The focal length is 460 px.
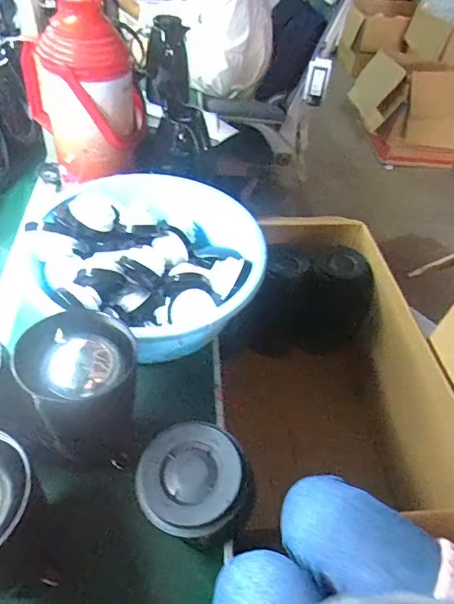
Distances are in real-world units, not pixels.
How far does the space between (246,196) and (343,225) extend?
77.4cm

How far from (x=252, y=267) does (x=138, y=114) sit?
406 mm

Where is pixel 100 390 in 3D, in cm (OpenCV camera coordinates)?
(-13.6, 9.6, 49.1)

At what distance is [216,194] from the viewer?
2.636 feet

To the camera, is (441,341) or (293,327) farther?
(293,327)

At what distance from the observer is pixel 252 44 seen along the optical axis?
1284mm

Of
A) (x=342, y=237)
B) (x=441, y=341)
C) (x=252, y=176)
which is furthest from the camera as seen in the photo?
(x=252, y=176)

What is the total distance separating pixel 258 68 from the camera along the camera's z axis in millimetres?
1388

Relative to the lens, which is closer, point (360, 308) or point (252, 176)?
point (360, 308)

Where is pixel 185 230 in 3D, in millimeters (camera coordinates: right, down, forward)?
(-77, -133, 847)

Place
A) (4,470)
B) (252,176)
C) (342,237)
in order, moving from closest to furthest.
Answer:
1. (4,470)
2. (342,237)
3. (252,176)

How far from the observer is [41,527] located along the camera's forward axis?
1.736ft

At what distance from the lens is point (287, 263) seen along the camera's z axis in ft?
3.633

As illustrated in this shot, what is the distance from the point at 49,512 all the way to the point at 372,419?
0.939m

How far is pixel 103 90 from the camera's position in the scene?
2.531ft

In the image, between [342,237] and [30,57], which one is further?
[342,237]

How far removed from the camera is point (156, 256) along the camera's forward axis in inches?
28.91

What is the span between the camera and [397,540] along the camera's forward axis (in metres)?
0.464

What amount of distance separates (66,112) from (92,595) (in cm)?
74.3

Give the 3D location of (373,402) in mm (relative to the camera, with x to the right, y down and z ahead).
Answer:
(400, 277, 1251)

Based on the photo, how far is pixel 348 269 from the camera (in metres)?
1.127

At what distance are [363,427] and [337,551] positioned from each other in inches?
33.29

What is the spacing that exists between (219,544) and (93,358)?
0.273 meters
